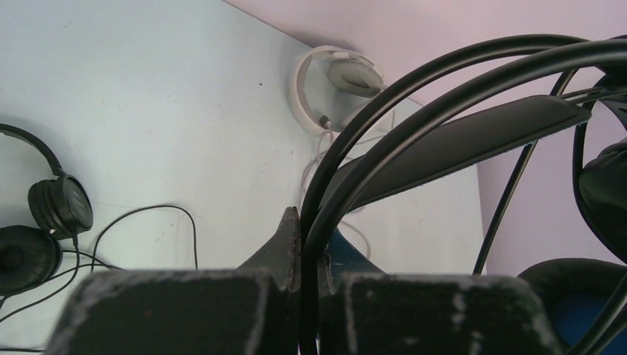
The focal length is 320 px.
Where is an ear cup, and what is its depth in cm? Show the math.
Pixel: (29, 251)
Edges: (31, 228), (31, 285)
Apparent span = 285 - 228 = 57 px
Real span ≈ 5.8 cm
Distance from the camera = focal length × real span / apparent span = 320 × 5.8 / 57 = 32.6 cm
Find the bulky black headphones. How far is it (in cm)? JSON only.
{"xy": [59, 205], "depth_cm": 32.5}
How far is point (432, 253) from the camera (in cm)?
70.9
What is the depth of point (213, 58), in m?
0.536
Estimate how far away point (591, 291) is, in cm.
16.7
